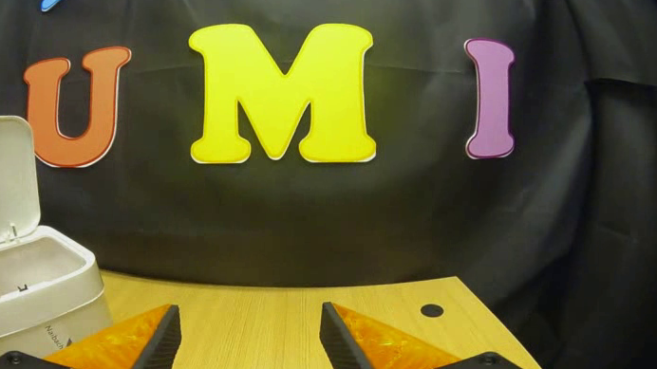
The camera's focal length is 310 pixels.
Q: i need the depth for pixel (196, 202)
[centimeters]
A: 55.4 cm
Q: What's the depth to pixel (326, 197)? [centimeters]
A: 59.6 cm
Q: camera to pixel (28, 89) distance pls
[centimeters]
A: 43.0 cm
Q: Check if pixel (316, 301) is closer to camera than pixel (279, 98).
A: No
